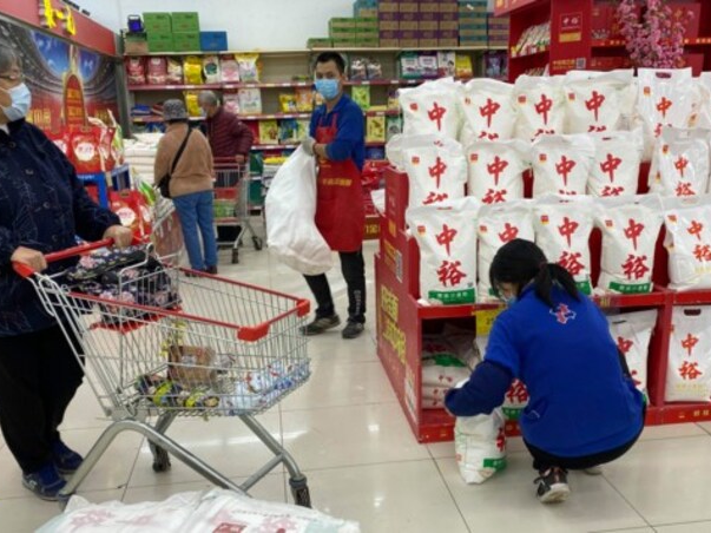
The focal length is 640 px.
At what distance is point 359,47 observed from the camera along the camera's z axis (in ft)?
29.2

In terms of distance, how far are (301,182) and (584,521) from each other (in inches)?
96.6

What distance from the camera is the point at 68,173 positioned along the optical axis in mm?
2494

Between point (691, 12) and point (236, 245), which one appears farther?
point (236, 245)

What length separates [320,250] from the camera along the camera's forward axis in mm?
3861

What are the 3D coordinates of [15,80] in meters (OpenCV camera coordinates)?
(-1.13, -0.62, 2.14)

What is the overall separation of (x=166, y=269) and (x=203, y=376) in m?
0.46

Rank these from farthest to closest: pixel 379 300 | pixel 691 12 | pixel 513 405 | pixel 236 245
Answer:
pixel 236 245 > pixel 691 12 > pixel 379 300 > pixel 513 405

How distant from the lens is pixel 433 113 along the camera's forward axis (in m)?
2.88

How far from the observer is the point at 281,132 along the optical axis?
9369mm

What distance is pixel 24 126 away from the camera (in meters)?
2.29

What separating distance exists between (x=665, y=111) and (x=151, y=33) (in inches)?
296

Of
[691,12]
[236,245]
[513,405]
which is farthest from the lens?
[236,245]

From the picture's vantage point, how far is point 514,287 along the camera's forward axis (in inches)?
88.5

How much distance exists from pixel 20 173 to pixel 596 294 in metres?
2.28

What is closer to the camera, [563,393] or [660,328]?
[563,393]

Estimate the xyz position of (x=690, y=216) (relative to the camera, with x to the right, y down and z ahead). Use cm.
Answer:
(144, -21, 273)

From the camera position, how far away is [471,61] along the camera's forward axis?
9345 mm

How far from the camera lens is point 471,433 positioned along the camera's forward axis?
8.21ft

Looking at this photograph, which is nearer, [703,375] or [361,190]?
[703,375]

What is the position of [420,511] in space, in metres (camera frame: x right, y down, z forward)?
(0.24, 0.89, 2.33)

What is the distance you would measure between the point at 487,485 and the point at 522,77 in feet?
5.84

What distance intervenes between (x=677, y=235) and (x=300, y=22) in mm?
7843
